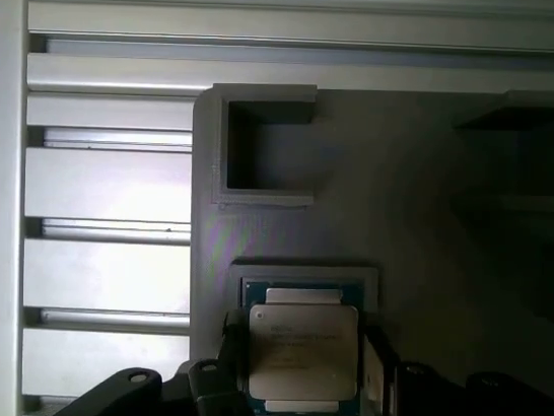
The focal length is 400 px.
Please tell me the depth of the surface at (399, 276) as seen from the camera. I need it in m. roughly 0.166 m
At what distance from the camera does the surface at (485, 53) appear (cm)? roughly 17.1 cm
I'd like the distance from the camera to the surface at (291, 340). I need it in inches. roughly 6.1 in
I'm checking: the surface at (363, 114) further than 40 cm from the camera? no
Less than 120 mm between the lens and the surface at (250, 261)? no
